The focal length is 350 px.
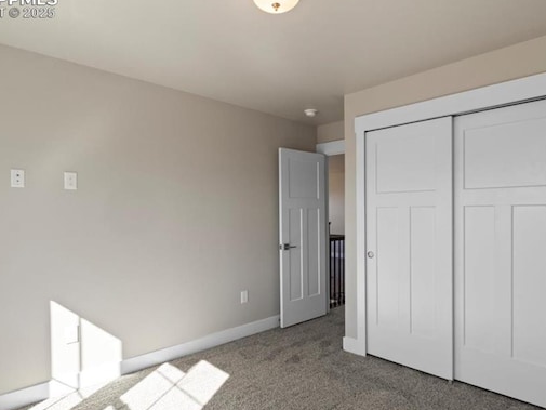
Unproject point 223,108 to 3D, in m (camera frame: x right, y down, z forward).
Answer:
(-0.51, -0.98, 3.60)

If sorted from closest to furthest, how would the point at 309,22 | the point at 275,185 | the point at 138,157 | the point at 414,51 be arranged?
the point at 309,22
the point at 414,51
the point at 138,157
the point at 275,185

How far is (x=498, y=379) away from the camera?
250 cm

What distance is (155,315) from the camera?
3.05 m

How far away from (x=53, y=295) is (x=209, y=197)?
1.54m

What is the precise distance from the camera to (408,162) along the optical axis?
2.98 metres

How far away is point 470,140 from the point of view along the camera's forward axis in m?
2.66

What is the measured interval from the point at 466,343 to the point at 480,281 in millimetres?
491

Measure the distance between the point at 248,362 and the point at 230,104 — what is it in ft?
8.24

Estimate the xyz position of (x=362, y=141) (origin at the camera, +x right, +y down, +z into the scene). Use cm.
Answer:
(82, -58, 323)

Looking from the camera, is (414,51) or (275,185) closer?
(414,51)

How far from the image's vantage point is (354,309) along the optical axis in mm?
3295

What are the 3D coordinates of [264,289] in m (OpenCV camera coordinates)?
(-0.10, 0.96, 3.96)

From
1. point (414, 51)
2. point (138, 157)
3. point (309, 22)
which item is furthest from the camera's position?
point (138, 157)

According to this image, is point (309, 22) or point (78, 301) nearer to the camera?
point (309, 22)

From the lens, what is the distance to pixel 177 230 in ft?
10.6

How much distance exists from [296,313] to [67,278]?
246 centimetres

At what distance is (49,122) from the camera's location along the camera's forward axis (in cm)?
251

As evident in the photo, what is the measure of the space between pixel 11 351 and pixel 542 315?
3.53 metres

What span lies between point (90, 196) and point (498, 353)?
10.6 ft

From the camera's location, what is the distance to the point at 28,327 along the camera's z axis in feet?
7.79

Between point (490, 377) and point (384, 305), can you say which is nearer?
point (490, 377)

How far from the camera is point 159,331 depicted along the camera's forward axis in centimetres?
307
